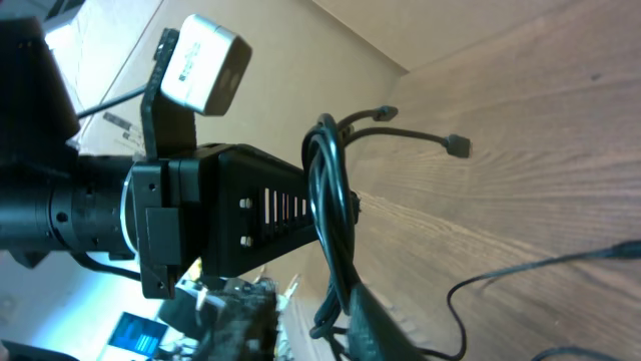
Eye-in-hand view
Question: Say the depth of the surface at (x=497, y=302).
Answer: Roughly 37.1 cm

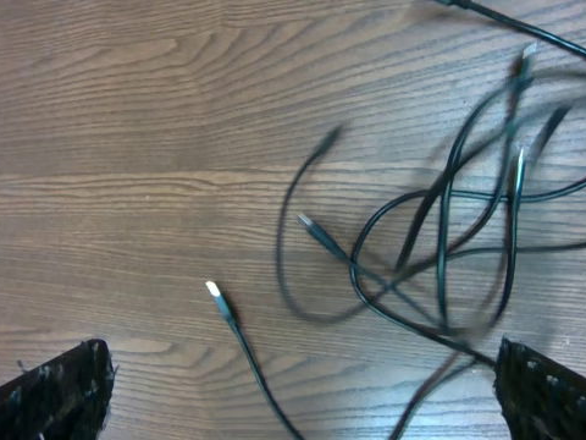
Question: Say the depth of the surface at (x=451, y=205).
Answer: Roughly 29.7 cm

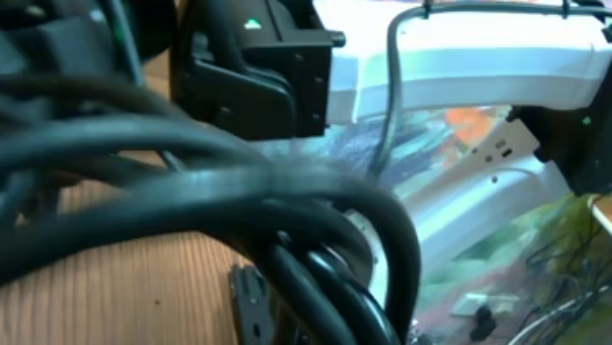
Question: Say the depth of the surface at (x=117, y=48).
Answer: Roughly 20.5 cm

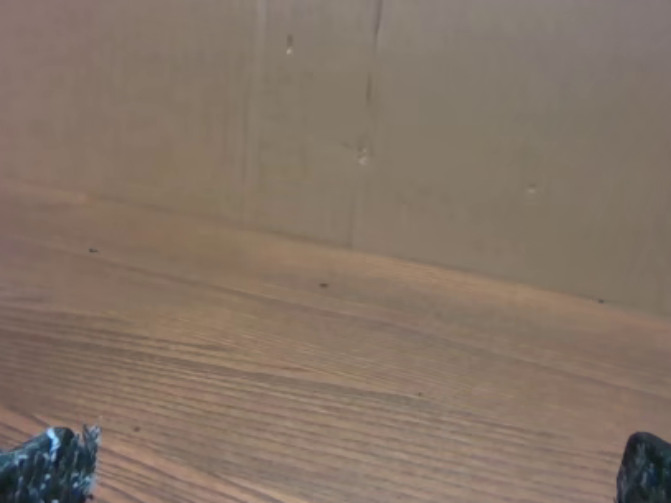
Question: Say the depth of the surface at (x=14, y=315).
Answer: Roughly 46.8 cm

